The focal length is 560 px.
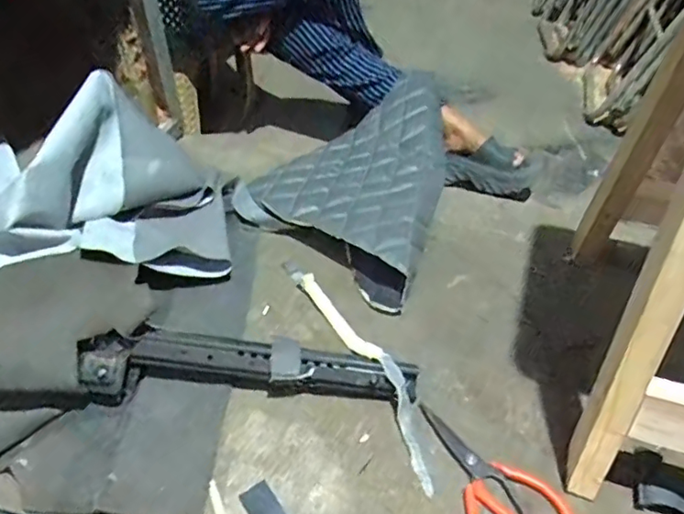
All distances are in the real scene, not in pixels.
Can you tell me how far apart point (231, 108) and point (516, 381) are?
0.944m

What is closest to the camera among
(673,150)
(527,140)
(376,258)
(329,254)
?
(376,258)

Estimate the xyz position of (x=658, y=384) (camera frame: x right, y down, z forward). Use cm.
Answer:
(29.0, 11.6, 51.3)

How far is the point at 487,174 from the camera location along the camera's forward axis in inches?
44.59

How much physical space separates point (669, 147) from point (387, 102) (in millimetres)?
581

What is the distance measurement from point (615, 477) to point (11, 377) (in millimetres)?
647

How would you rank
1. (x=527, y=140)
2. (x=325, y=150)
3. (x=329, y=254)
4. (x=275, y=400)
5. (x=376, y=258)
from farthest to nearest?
(x=527, y=140) > (x=325, y=150) > (x=329, y=254) > (x=376, y=258) > (x=275, y=400)

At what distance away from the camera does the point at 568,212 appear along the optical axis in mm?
1120

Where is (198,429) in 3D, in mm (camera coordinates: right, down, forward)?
(-165, 198, 645)

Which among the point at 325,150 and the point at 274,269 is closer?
the point at 274,269

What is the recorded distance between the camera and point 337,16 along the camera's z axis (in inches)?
42.93

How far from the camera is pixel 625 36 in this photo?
144.2 centimetres

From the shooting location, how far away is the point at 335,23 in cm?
109.7

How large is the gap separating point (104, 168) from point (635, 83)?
130.5 cm

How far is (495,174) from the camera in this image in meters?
1.126

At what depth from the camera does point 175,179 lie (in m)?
0.851

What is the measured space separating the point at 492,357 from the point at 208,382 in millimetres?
351

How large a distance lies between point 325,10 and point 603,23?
1034 millimetres

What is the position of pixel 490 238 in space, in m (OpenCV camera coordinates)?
(0.233, -0.030, 0.884)

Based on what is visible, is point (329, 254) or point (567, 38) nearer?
point (329, 254)

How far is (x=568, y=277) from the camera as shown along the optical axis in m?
0.836

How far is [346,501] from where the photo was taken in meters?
0.578

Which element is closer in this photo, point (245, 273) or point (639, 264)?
point (245, 273)
